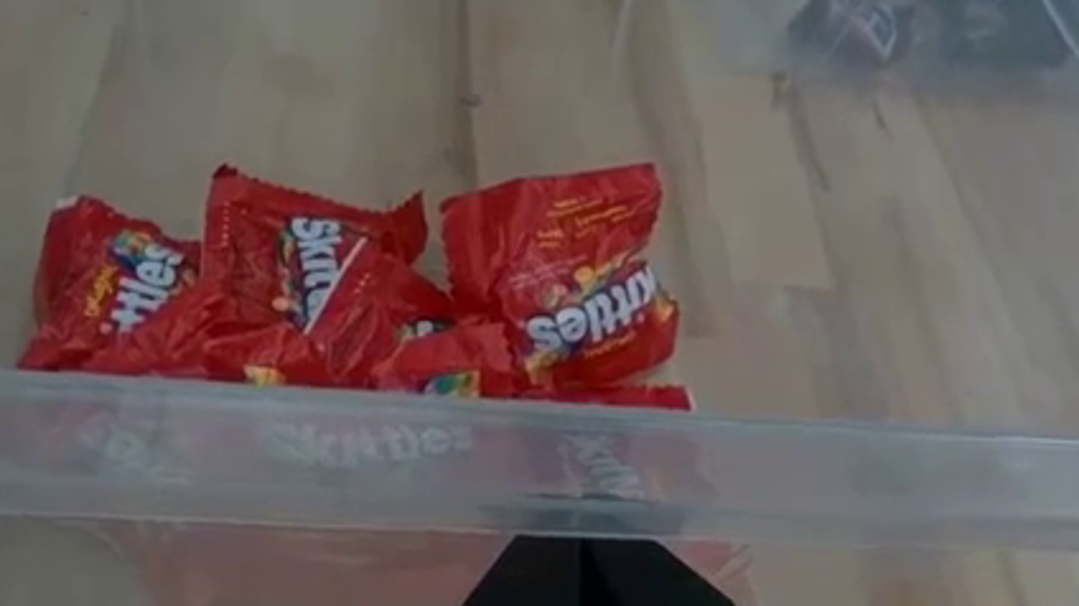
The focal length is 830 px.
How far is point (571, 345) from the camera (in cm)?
23.8
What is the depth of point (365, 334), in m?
0.225
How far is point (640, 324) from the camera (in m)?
0.244
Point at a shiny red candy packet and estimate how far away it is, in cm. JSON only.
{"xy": [548, 235], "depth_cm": 23.9}
